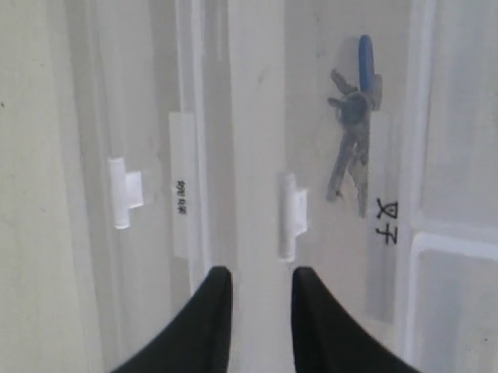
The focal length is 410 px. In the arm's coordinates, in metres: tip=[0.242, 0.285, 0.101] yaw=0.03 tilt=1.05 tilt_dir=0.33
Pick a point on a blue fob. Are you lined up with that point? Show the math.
Blue fob: at (365, 63)
Where the gripper would land if lowered straight down: (38, 242)
Error right in the picture ≈ 0.043 m
Error up in the picture ≈ 0.071 m
Picture right, in the arm's axes = (cos(yaw), sin(yaw)) = (cos(0.03), sin(0.03)) = (1.000, 0.030)
Picture up, in the arm's axes = (-sin(yaw), cos(yaw)) = (-0.030, 1.000)
Move = error right × picture right + error up × picture up = 0.043 × (1.000, 0.030) + 0.071 × (-0.030, 1.000) = (0.041, 0.072) m
Target = tip + move = (0.242, 0.285) + (0.041, 0.072) = (0.283, 0.357) m
Length of the move = √(0.041² + 0.072²) = 0.083 m
Lined up (within 0.02 m)? 0.083 ≥ 0.02, so no
